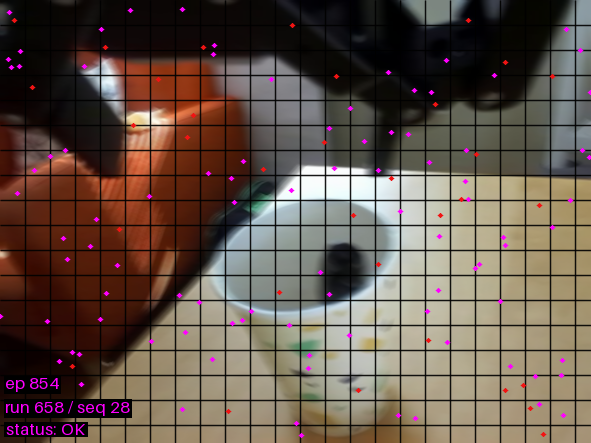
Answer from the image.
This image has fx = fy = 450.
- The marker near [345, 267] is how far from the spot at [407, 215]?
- around 24.2 centimeters
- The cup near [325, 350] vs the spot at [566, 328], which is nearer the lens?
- the cup near [325, 350]
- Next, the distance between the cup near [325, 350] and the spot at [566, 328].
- around 16.9 centimeters
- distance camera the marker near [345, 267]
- around 17.1 centimeters
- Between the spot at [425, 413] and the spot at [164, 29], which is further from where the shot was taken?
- the spot at [425, 413]
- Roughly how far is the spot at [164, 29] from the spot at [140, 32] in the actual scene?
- around 0.5 centimeters
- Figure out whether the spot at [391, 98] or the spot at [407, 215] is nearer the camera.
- the spot at [391, 98]
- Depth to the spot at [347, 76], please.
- around 9.1 centimeters
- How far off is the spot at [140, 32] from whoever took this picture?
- around 9.1 centimeters
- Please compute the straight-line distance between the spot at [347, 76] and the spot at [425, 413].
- around 21.5 centimeters
